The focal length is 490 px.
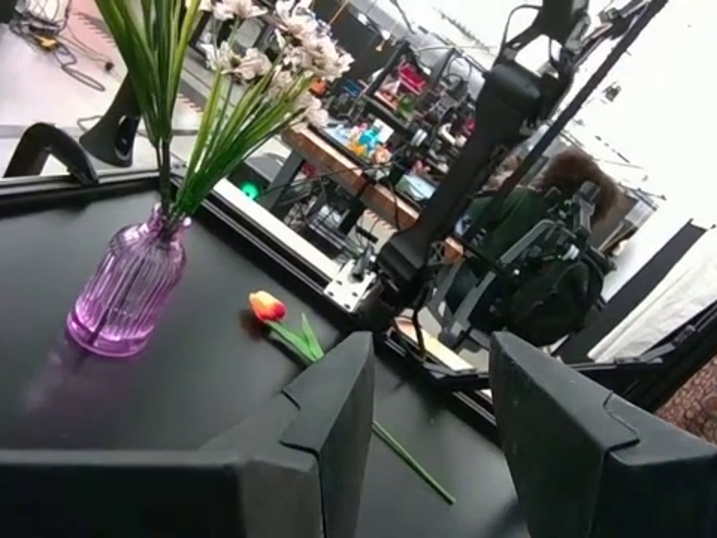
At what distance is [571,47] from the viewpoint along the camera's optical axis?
496 mm

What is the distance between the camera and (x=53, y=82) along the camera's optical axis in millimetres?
3170

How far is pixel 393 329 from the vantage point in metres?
0.718

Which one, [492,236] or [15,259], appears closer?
[15,259]

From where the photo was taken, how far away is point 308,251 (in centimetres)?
81.4

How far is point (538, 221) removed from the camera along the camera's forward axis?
197.2 centimetres

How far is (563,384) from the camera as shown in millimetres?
75

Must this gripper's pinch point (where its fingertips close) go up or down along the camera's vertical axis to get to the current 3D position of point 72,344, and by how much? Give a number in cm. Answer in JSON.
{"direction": "down", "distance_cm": 4.0}

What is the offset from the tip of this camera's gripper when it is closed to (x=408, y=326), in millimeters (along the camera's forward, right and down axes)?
(667, 63, 72)

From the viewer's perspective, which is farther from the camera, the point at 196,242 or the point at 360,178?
the point at 360,178

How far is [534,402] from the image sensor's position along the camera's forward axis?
76 millimetres

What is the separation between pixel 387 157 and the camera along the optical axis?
6.475 feet

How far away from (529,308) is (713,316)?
1.398 m

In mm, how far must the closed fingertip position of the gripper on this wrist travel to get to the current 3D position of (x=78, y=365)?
363

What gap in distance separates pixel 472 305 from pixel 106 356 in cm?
198.4

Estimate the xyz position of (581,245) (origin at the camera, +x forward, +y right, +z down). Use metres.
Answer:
(1.771, 0.845, -0.088)

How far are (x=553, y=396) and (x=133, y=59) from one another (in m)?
0.342

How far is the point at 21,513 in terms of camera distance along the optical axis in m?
0.038

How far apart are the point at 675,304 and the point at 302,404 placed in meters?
3.920

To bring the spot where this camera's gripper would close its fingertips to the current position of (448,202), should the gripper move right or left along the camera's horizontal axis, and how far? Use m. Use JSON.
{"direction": "right", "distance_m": 0.096}

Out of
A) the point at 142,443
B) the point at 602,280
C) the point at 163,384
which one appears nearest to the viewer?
the point at 142,443

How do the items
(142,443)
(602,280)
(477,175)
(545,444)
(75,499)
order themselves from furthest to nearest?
(602,280) > (477,175) > (142,443) > (545,444) > (75,499)

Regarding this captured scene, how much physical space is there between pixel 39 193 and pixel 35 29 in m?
3.907

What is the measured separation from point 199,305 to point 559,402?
510 millimetres

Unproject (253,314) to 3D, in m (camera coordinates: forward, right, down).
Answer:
(0.582, -0.123, 0.054)

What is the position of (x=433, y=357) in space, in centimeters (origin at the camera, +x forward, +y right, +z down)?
(74.4, 11.8, 13.8)

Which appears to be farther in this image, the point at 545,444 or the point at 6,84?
the point at 6,84
